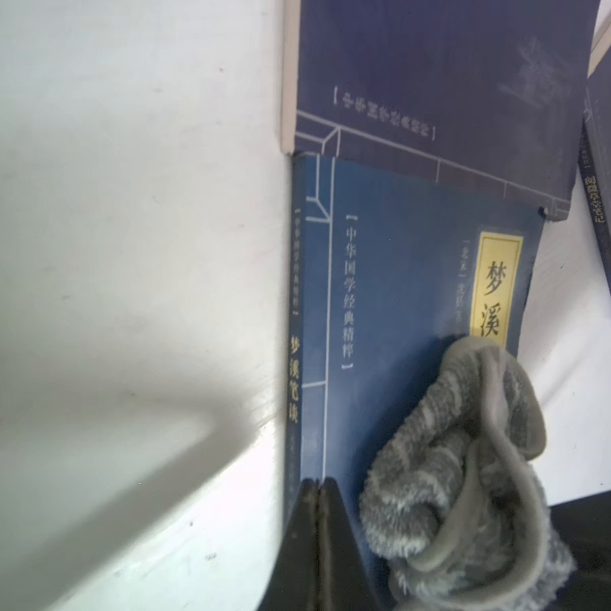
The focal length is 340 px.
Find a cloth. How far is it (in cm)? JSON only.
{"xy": [453, 501], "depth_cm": 12.7}
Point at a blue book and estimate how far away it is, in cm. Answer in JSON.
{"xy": [415, 255], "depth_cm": 13.2}
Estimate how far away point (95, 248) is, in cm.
8.0
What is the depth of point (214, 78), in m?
0.090
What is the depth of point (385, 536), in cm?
12.6
